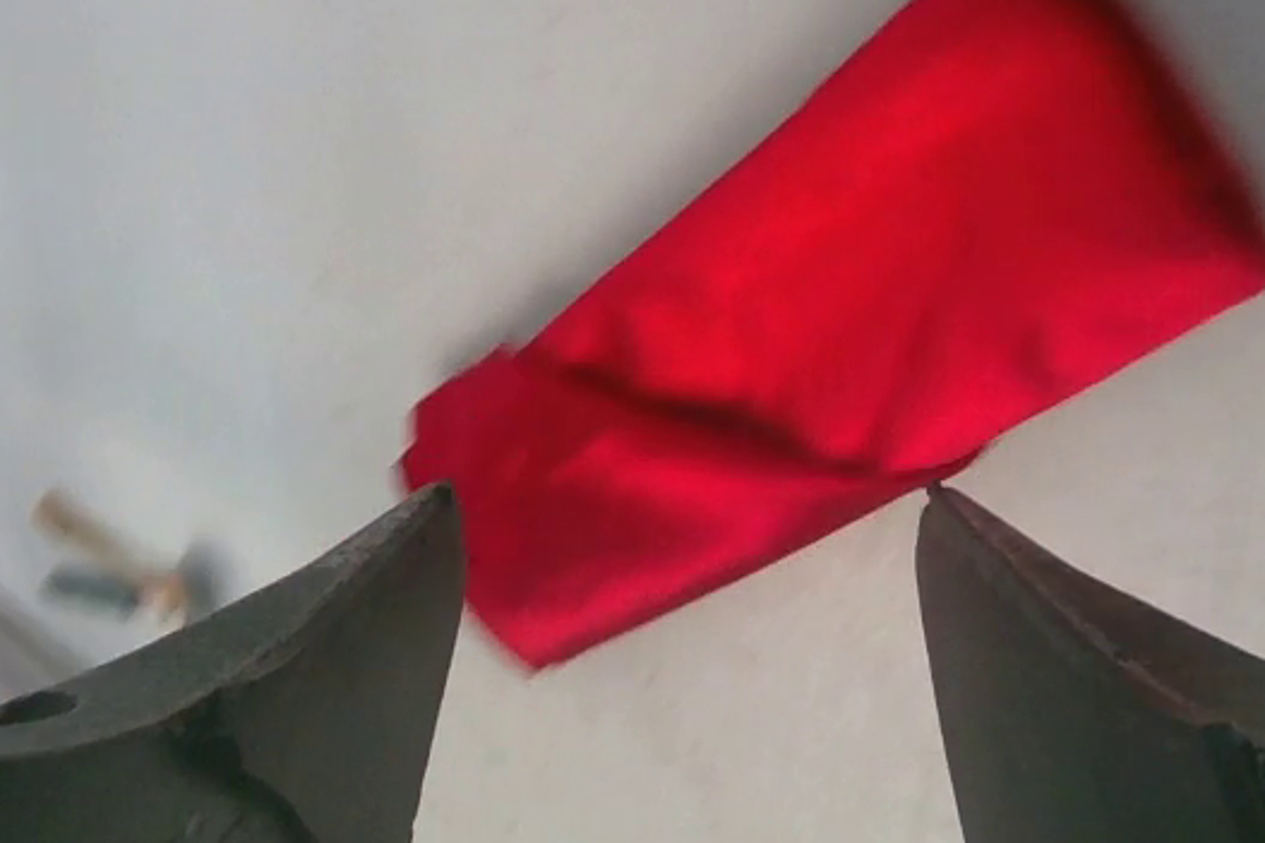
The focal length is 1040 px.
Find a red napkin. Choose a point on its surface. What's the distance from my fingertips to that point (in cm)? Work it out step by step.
Where the fingertips would meet: at (689, 500), depth ≈ 14.9 cm
Red napkin: at (985, 226), depth ≈ 19.1 cm
Ahead = object depth - fingertip depth = 19.1 - 14.9 = 4.2 cm
Right of the fingertips ≈ 5.4 cm
Down from the fingertips ≈ -4.6 cm
Total distance = sqrt(ahead^2 + right^2 + down^2) = sqrt(4.2^2 + 5.4^2 + (-4.6)^2) = 8.2 cm
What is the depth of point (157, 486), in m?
0.477
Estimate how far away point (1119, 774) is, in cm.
7.8
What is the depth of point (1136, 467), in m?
0.209
